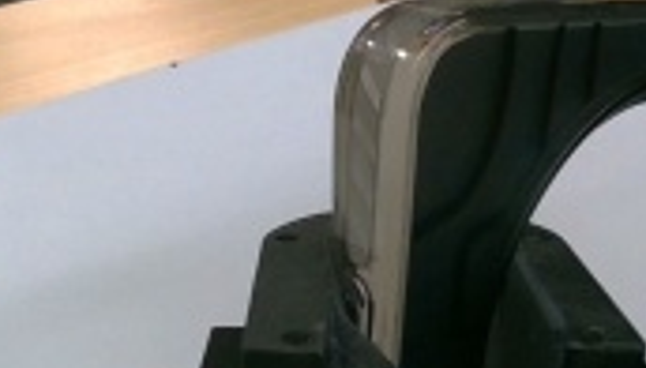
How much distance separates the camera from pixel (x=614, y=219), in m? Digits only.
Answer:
0.327
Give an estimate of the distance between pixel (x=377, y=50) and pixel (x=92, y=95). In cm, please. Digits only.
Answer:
29.5
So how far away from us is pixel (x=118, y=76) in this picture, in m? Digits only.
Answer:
0.397
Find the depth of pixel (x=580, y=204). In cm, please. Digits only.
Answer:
33.1
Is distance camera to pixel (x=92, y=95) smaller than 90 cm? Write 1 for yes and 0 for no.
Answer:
1
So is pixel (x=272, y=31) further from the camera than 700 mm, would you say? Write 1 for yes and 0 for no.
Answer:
0
